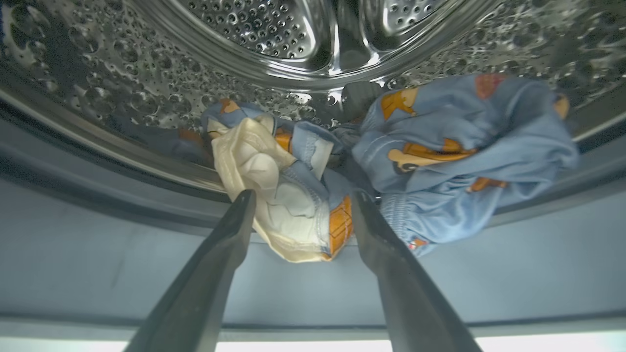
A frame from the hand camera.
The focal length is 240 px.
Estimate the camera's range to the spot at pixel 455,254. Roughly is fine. 15 cm
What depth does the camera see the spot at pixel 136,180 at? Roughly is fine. 14 cm
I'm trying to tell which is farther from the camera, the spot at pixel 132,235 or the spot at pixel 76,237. the spot at pixel 132,235
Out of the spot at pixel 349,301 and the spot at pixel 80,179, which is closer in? the spot at pixel 80,179
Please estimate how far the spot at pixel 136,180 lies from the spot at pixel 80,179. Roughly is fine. 3 cm
